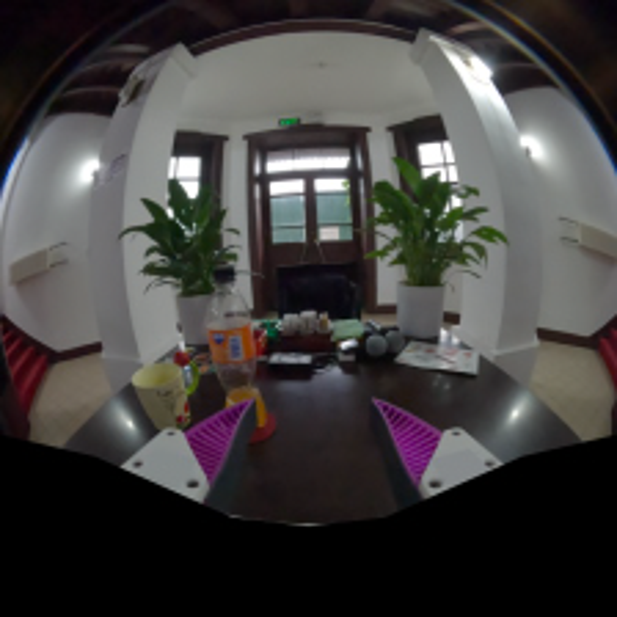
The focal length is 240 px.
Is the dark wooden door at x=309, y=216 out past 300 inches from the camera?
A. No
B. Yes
A
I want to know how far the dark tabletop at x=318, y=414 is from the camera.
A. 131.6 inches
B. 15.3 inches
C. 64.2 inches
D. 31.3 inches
B
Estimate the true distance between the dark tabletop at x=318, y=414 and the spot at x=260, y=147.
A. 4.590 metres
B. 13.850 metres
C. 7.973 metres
A
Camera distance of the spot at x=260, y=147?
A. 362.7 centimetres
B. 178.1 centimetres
A
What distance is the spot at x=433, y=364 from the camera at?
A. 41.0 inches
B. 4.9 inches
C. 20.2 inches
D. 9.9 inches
C
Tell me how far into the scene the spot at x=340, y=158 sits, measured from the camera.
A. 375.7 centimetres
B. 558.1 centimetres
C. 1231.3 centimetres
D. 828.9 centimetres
A
